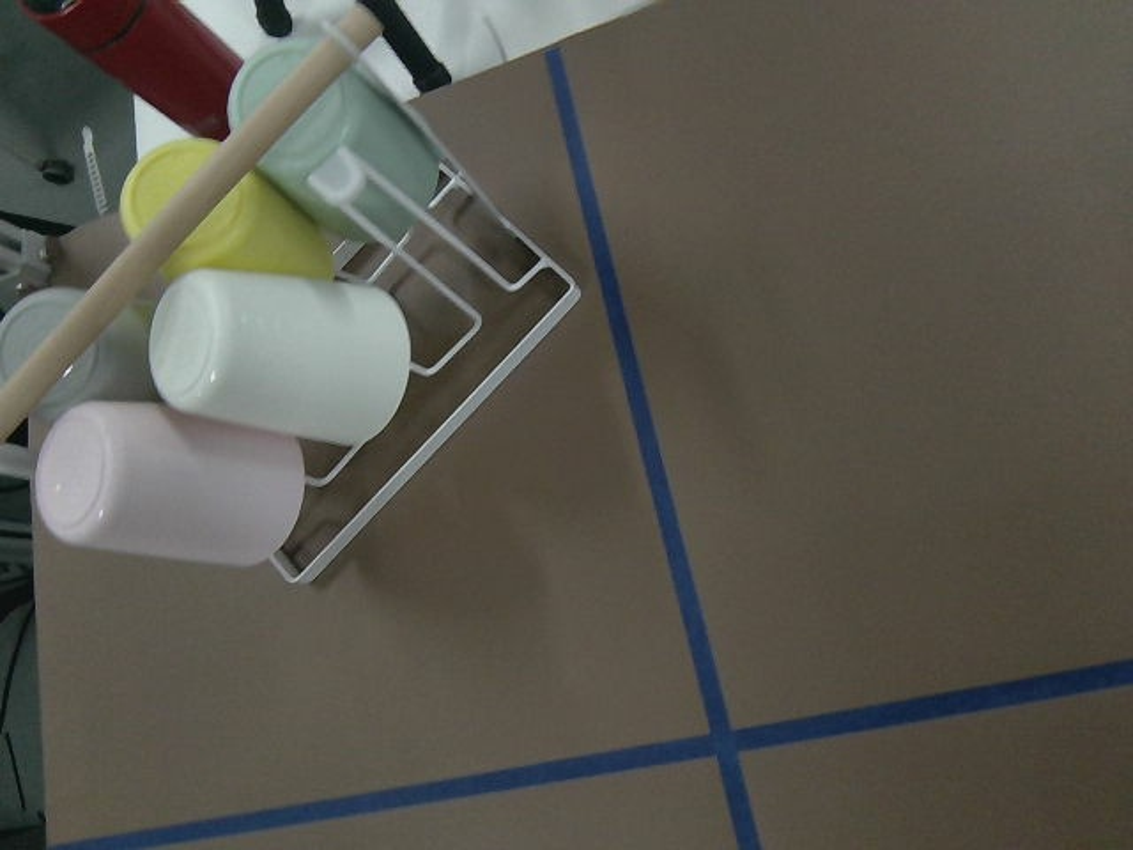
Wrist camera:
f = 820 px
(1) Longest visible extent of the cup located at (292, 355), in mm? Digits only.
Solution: 102
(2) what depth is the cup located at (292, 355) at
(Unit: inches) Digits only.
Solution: 12.9
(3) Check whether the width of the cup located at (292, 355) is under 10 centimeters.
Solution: Yes
